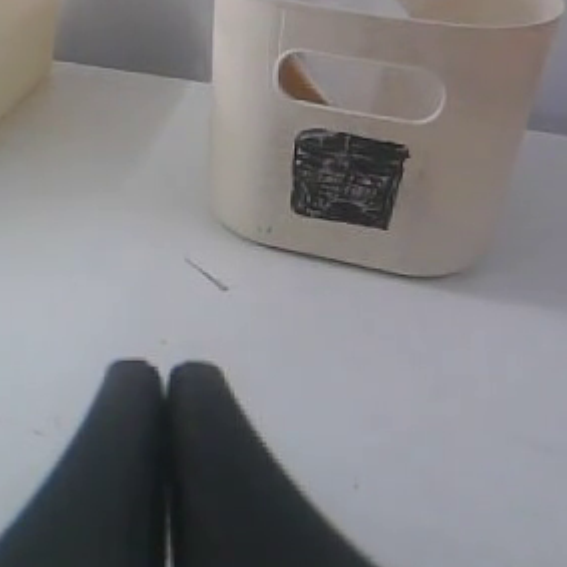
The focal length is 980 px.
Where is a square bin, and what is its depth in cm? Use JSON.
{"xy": [473, 187], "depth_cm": 47.7}
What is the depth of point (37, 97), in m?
0.711
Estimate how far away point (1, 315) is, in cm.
47.0
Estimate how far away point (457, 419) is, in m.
0.427
